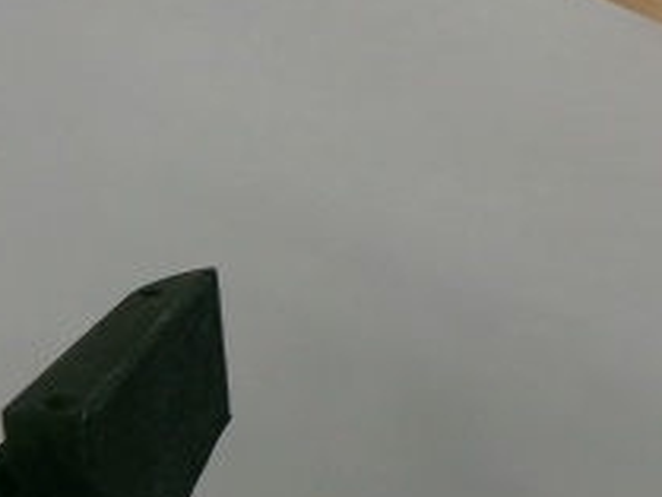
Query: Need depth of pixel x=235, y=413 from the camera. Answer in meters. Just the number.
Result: 0.181
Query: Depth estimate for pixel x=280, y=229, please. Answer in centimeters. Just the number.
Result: 22.1
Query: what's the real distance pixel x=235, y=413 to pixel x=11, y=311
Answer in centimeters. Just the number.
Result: 6.4
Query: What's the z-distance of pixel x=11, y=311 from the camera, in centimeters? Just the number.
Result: 18.9
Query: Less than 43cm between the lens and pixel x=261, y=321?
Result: yes
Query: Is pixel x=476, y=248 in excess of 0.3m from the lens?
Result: no
